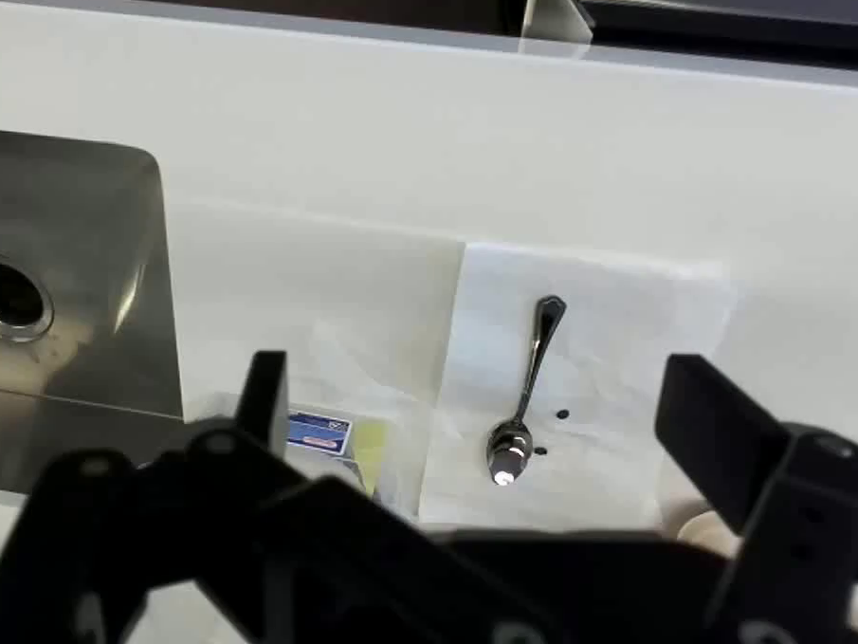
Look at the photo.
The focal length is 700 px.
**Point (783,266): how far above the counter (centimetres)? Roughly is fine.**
Approx. 0 cm.

